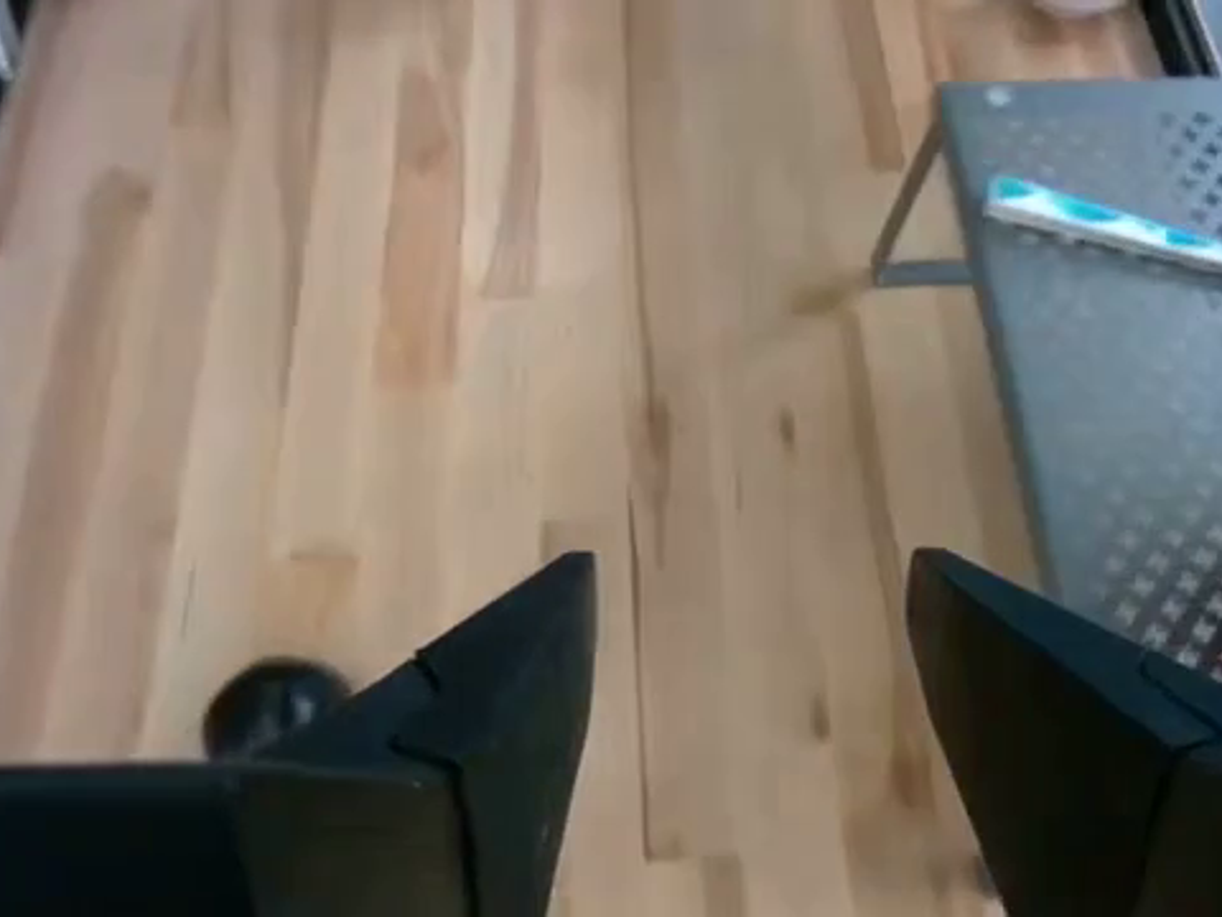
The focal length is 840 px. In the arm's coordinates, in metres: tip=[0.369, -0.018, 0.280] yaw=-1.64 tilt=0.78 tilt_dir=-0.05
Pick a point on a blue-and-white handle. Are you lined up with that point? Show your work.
Blue-and-white handle: pixel (1029, 205)
Where the gripper would land if lowered straight down: (722, 755)
Offset right in the image ≈ 0.114 m
Offset up in the image ≈ 0.184 m
Image right, in the arm's axes = (cos(yaw), sin(yaw)) = (cos(-1.64), sin(-1.64)) = (-0.069, -0.998)
Image up, in the arm's axes = (-sin(yaw), cos(yaw)) = (0.998, -0.069)
Move = offset right × image right + offset up × image up = 0.114 × (-0.069, -0.998) + 0.184 × (0.998, -0.069) = (0.176, -0.126) m
Goal = tip + move = (0.369, -0.018) + (0.176, -0.126) = (0.545, -0.144) m
Distance to move = √(0.176² + (-0.126)²) = 0.216 m
Lined up (within 0.02 m)? 0.216 ≥ 0.02, so no
